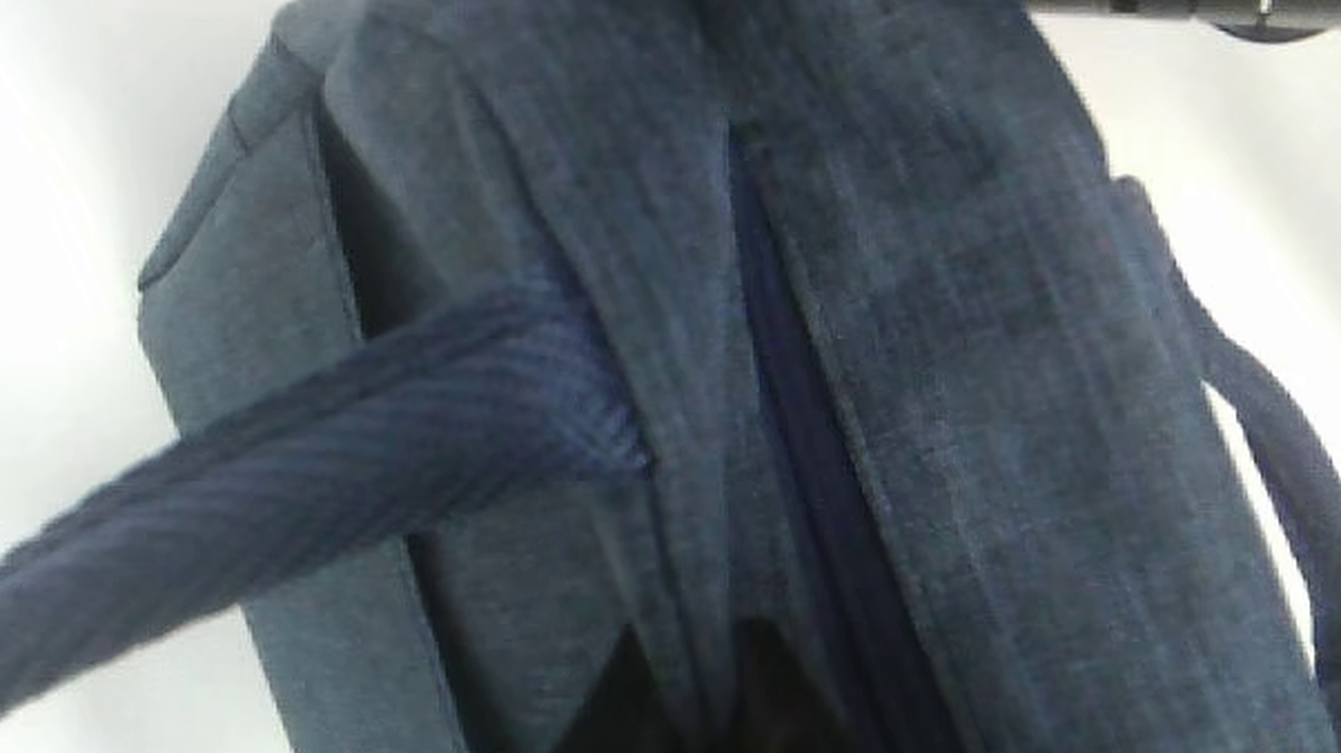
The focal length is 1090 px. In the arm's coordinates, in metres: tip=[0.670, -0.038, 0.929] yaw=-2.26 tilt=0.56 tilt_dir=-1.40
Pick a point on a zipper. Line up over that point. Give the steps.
Zipper: at (805, 471)
Spot straight below the gripper: (452, 567)
Offset right in the picture ≈ 0.004 m
Offset up in the picture ≈ 0.024 m
Picture right, in the arm's axes = (cos(yaw), sin(yaw)) = (cos(-2.26), sin(-2.26)) = (-0.636, -0.772)
Picture up, in the arm's axes = (-sin(yaw), cos(yaw)) = (0.772, -0.636)
Move = offset right × picture right + offset up × picture up = 0.004 × (-0.636, -0.772) + 0.024 × (0.772, -0.636) = (0.016, -0.018) m
Goal = tip + move = (0.670, -0.038) + (0.016, -0.018) = (0.686, -0.056) m
Distance to move = √(0.016² + (-0.018)²) = 0.024 m
Lined up before moving (within 0.02 m)? 0.024 ≥ 0.02, so no
